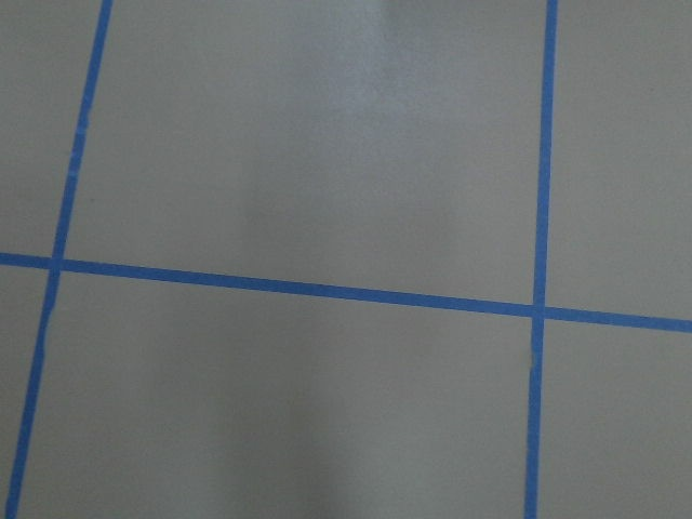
[INFO] depth reading for pixel (253, 377): 0.402 m.
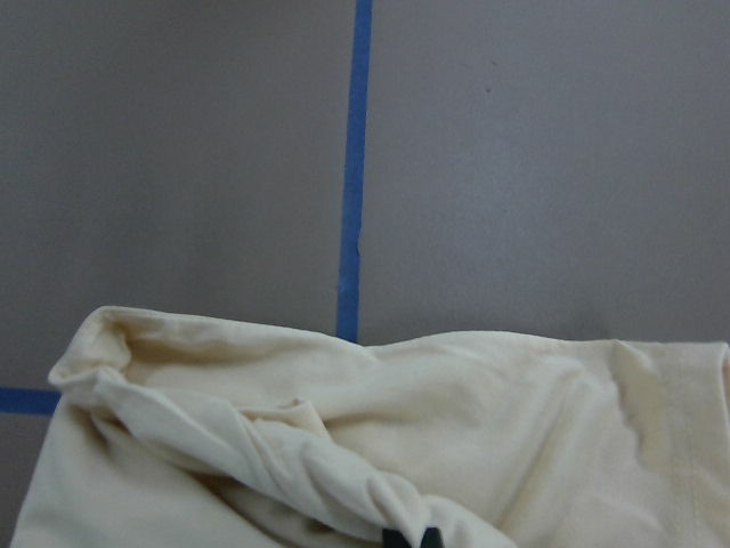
[INFO] depth reading for pixel (192, 333): 0.225 m.
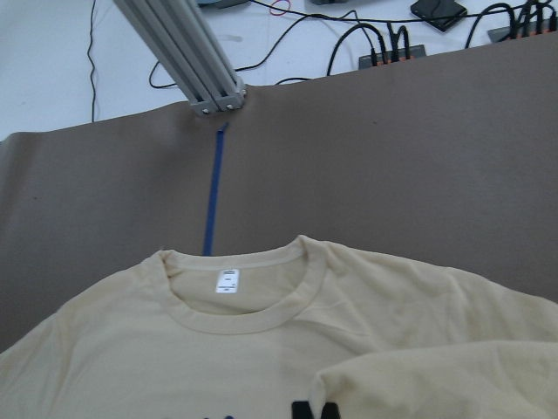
[INFO] depth reading for pixel (275, 375): 0.350 m.
